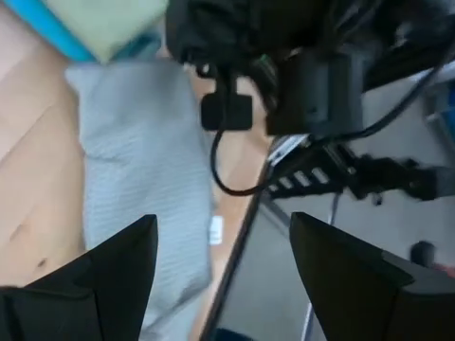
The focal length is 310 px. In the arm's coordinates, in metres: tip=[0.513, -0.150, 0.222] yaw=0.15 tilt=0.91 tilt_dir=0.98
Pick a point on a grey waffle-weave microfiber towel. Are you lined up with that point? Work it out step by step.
Grey waffle-weave microfiber towel: at (141, 134)
Spot straight below the gripper: (44, 246)
Gap right in the picture ≈ 0.081 m
Gap up in the picture ≈ 0.120 m
Picture right, in the arm's axes = (cos(yaw), sin(yaw)) = (cos(0.15), sin(0.15)) = (0.989, 0.149)
Picture up, in the arm's axes = (-sin(yaw), cos(yaw)) = (-0.149, 0.989)
Move = gap right × picture right + gap up × picture up = 0.081 × (0.989, 0.149) + 0.120 × (-0.149, 0.989) = (0.062, 0.131) m
Target = tip + move = (0.513, -0.150) + (0.062, 0.131) = (0.575, -0.019) m
Distance to move = √(0.062² + 0.131²) = 0.145 m
Lined up (within 0.02 m)? 0.145 ≥ 0.02, so no
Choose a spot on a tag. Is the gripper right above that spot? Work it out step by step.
Tag: at (215, 238)
Spot straight below the gripper: (44, 246)
Gap right in the picture ≈ 0.200 m
Gap up in the picture ≈ 0.015 m
Picture right, in the arm's axes = (cos(yaw), sin(yaw)) = (cos(0.15), sin(0.15)) = (0.989, 0.149)
Picture up, in the arm's axes = (-sin(yaw), cos(yaw)) = (-0.149, 0.989)
Move = gap right × picture right + gap up × picture up = 0.200 × (0.989, 0.149) + 0.015 × (-0.149, 0.989) = (0.196, 0.045) m
Target = tip + move = (0.513, -0.150) + (0.196, 0.045) = (0.709, -0.105) m
Distance to move = √(0.196² + 0.045²) = 0.201 m
Lined up (within 0.02 m)? 0.201 ≥ 0.02, so no
